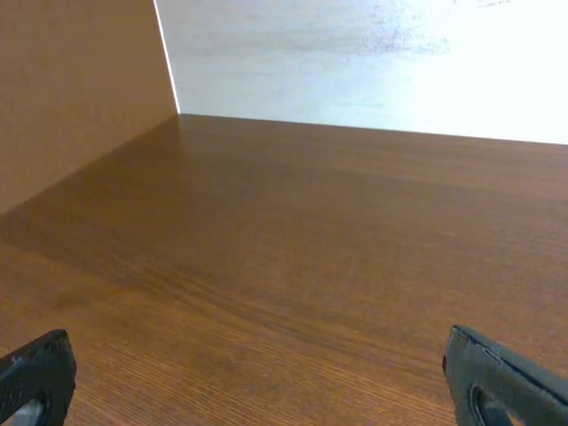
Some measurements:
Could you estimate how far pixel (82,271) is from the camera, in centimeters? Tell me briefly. Approximately 37.8 cm.
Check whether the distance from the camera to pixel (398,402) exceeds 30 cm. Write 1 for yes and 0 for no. 0
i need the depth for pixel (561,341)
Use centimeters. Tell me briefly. The camera is 27.4 cm from pixel (561,341).
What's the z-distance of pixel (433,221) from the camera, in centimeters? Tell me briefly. The camera is 40.5 cm from pixel (433,221).
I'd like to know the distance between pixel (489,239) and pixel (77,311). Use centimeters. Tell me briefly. About 38.6 cm, straight-line.
